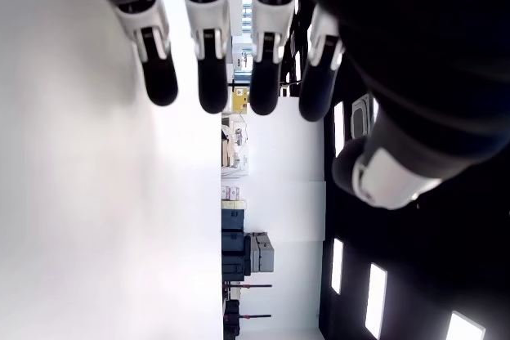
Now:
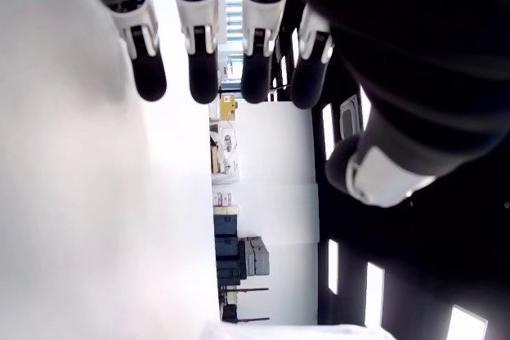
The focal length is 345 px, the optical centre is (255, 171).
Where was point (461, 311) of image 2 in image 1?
[460, 318]
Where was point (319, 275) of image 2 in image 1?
[323, 273]
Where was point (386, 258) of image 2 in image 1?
[390, 260]
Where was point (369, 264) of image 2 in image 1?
[373, 265]
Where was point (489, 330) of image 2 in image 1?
[486, 338]
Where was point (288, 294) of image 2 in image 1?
[291, 291]
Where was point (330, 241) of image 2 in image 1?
[335, 240]
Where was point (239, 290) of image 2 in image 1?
[243, 286]
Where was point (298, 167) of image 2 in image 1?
[307, 165]
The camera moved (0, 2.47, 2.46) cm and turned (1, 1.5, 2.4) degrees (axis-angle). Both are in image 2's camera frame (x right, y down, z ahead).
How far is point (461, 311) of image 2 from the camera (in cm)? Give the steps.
Same point in image 1: (460, 318)
Lens distortion: too large to triangulate
Depth ≈ 189.6 cm
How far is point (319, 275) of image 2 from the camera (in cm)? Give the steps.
Same point in image 1: (323, 273)
Lens distortion: too large to triangulate
Depth ≈ 466.3 cm
